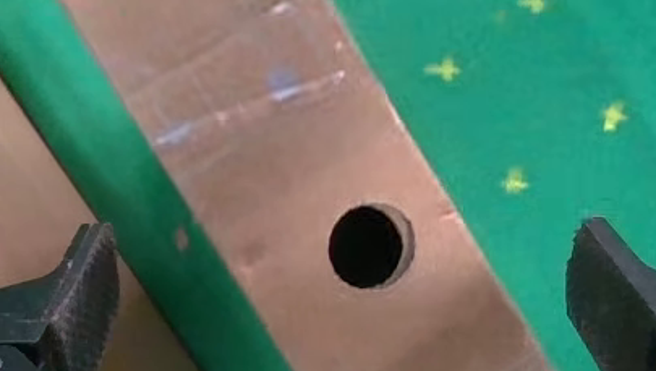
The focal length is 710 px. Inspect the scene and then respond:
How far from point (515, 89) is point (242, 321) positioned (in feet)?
0.668

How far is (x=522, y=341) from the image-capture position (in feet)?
0.532

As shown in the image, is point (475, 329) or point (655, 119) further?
point (655, 119)

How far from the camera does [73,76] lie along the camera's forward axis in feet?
1.228

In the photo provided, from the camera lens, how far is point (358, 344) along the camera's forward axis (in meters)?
0.156

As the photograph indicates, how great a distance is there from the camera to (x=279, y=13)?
0.151 m

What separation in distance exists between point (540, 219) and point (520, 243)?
0.059 ft

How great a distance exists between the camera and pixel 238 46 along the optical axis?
0.493ft

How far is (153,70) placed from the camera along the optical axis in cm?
14.8

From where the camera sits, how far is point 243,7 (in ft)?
0.492

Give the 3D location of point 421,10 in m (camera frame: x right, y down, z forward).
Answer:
(0.052, -0.097, 0.398)

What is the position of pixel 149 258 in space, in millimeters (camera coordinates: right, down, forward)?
(-99, 41, 387)

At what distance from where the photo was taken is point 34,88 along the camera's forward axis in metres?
0.372

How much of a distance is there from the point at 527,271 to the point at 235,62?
0.304 m

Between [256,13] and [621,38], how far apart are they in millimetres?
323

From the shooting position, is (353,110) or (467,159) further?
(467,159)

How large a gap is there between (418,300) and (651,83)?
31.8 centimetres

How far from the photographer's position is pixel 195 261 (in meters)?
0.390

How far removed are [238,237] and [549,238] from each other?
0.986 feet

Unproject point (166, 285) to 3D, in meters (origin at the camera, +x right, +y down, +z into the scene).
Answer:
(-0.091, 0.056, 0.389)

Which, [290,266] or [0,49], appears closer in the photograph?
[290,266]
